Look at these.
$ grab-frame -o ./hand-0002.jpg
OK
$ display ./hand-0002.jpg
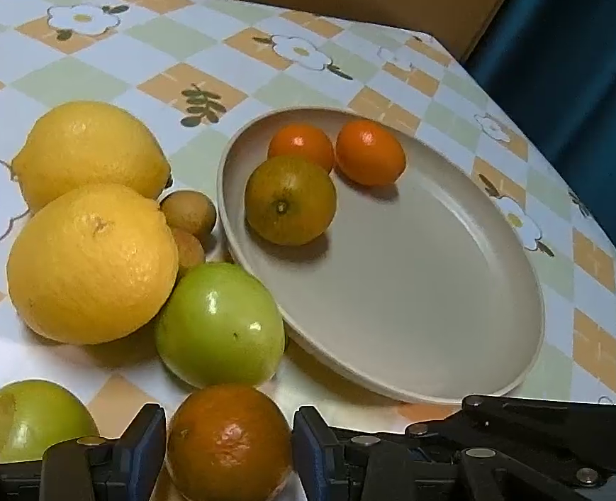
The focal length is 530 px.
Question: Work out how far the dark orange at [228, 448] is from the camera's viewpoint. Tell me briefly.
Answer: I'd estimate 141 millimetres.

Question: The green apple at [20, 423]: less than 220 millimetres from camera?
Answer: yes

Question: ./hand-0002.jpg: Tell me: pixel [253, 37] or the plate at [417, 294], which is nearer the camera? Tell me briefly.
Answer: The plate at [417, 294] is nearer the lens.

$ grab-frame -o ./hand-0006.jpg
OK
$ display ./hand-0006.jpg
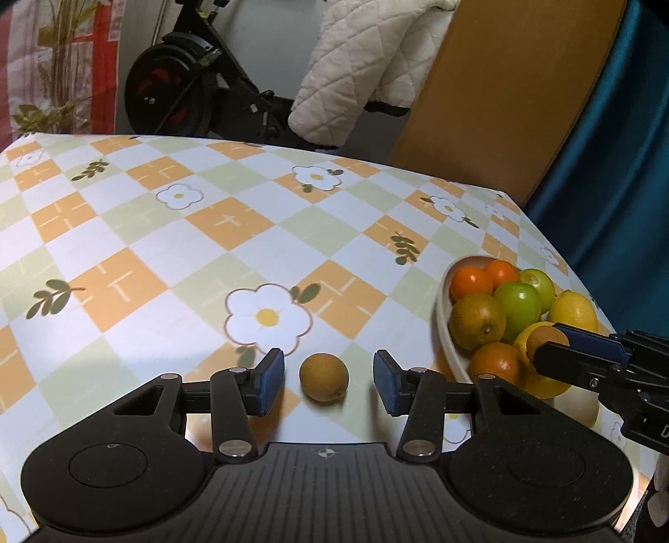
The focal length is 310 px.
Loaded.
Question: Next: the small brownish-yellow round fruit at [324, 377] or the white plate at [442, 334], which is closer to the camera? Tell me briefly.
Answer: the small brownish-yellow round fruit

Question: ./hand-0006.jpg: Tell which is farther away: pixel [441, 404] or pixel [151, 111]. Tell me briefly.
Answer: Probably pixel [151, 111].

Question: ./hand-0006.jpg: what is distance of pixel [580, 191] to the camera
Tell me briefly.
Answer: Roughly 472 millimetres from the viewpoint.

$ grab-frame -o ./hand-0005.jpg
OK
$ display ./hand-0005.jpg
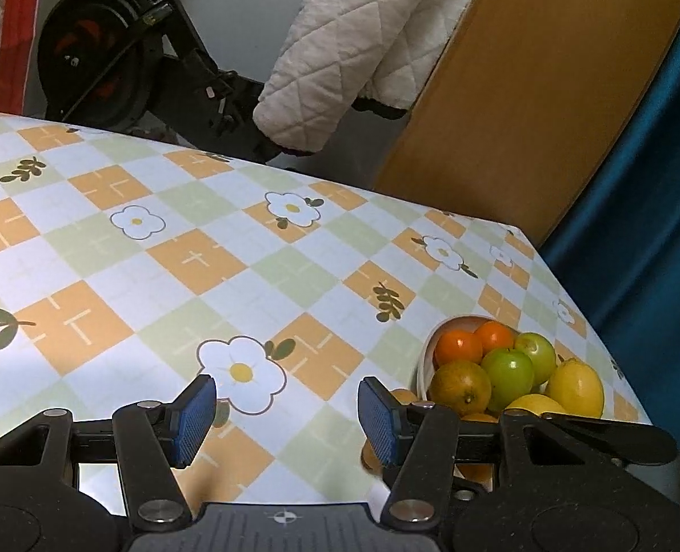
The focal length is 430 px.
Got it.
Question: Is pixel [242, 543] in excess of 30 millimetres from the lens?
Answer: yes

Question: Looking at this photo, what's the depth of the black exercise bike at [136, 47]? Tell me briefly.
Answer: Depth: 899 millimetres.

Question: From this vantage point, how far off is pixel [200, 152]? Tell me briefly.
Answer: Approximately 420 millimetres.

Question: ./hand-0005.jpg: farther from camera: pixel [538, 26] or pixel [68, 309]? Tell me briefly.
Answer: Pixel [538, 26] is deeper.

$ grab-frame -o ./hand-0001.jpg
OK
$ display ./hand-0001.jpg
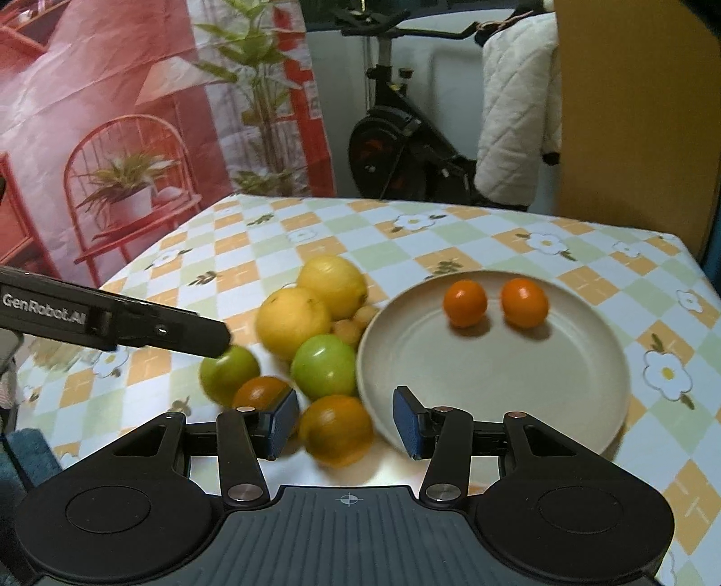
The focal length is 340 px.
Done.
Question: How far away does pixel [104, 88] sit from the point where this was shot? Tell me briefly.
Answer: Roughly 592 millimetres.

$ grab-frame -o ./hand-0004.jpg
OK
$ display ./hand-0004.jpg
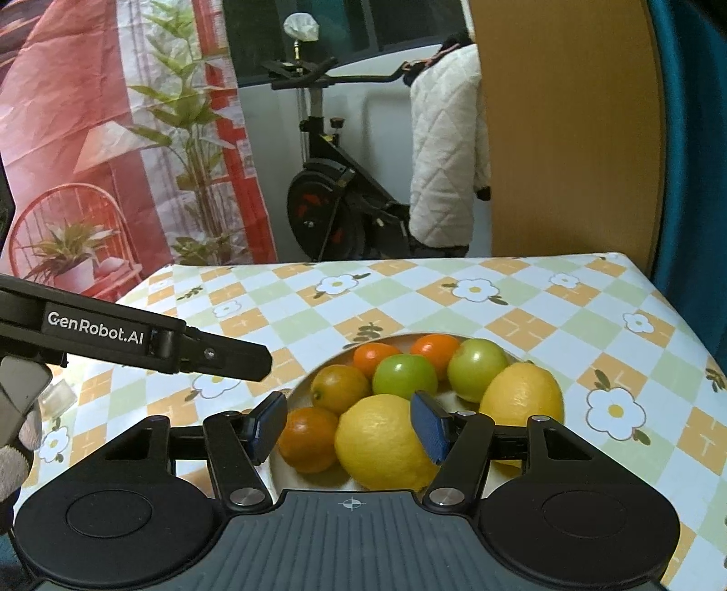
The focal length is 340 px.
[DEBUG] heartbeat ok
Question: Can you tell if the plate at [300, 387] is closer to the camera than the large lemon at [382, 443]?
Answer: no

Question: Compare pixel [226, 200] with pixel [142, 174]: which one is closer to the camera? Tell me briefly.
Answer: pixel [142, 174]

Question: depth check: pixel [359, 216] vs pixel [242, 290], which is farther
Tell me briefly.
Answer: Pixel [359, 216], it's more distant.

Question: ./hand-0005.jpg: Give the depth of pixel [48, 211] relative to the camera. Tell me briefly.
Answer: Approximately 263 millimetres.

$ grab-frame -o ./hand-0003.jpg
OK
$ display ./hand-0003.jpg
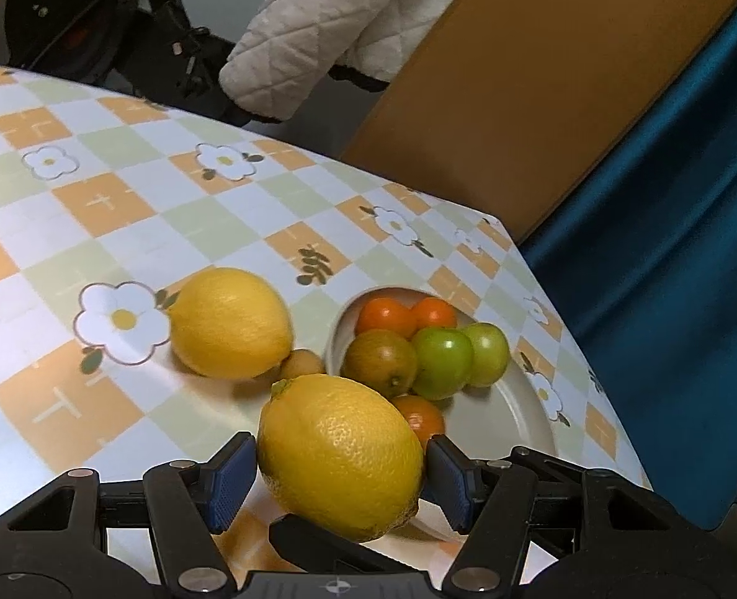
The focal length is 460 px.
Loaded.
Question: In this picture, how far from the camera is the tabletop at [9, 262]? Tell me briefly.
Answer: 198 millimetres from the camera.

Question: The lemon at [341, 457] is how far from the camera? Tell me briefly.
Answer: It's 134 millimetres away.

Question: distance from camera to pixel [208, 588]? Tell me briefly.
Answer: 55 millimetres.

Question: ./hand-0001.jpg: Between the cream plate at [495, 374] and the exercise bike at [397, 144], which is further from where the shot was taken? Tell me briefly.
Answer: Looks like the exercise bike.

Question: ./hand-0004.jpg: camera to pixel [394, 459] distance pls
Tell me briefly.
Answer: That's 162 millimetres.

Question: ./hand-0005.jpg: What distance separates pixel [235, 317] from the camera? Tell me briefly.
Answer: Somewhere near 276 millimetres.

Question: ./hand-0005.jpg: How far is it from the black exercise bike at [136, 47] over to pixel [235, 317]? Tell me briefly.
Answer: The distance is about 984 millimetres.

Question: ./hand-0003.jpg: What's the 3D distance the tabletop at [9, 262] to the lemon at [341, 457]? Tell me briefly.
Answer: Roughly 210 millimetres in a straight line.

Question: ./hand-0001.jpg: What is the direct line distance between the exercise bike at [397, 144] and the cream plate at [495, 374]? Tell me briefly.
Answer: The distance is about 1145 millimetres.

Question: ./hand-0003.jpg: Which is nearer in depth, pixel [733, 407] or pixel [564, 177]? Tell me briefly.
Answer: The closer one is pixel [733, 407].

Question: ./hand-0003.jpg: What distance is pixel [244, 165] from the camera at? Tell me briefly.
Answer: That's 390 millimetres.

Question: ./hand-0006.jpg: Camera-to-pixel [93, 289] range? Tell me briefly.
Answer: Somewhere near 163 millimetres.

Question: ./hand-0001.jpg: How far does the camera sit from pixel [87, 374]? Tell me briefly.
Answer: I'd estimate 298 millimetres.

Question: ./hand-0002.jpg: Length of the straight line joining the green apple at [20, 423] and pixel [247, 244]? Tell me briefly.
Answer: Just about 144 millimetres.

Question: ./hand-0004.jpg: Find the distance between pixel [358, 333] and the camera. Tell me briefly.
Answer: About 349 millimetres from the camera.

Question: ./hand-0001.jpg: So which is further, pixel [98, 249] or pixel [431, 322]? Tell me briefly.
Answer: Pixel [98, 249], it's more distant.

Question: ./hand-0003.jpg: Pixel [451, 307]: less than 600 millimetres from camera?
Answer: yes

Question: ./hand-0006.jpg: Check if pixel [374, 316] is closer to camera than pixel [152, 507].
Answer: no

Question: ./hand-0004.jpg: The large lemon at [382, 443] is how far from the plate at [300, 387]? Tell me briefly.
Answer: I'd say 105 millimetres.

